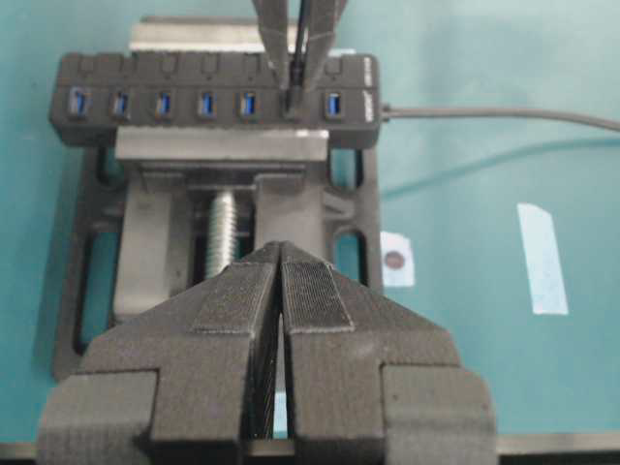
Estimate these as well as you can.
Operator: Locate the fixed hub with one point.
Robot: (213, 102)
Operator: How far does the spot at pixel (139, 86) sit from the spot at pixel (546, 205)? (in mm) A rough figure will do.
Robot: 230
